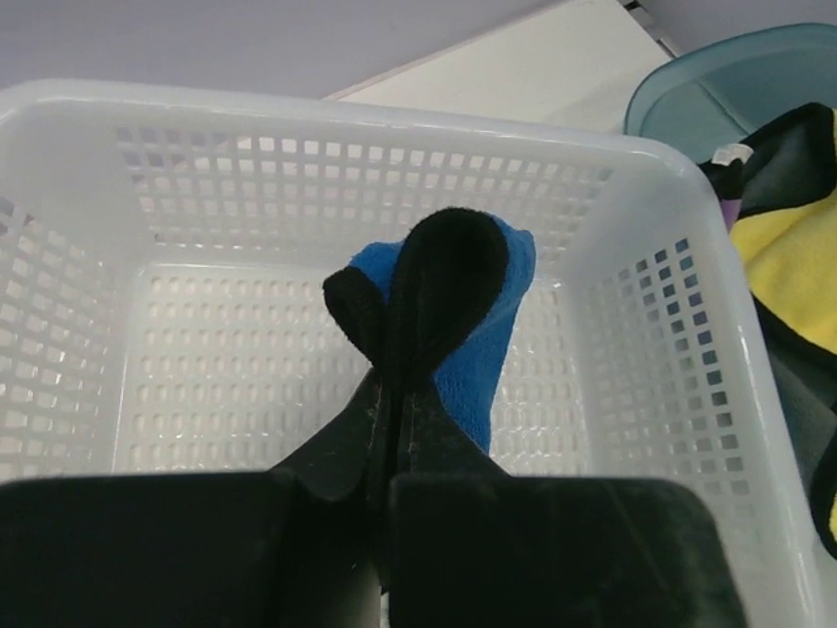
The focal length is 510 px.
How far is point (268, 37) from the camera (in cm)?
29.0
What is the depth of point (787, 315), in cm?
29.4
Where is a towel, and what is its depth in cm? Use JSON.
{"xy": [434, 297], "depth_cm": 11.8}
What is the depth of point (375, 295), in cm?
11.9
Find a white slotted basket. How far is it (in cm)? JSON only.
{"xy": [178, 221], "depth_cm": 27.6}
